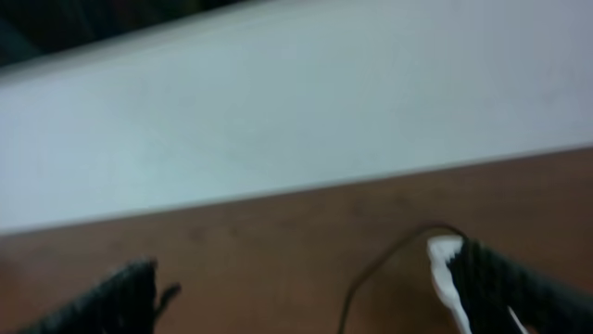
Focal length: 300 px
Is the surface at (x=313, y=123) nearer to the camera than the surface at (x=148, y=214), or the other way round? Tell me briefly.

The surface at (x=313, y=123).

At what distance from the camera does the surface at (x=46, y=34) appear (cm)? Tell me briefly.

Depth: 52.6cm.

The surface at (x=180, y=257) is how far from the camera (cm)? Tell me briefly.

59.3cm or so.

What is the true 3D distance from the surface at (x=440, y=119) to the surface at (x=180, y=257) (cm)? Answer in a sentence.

I'd say 56.8cm.

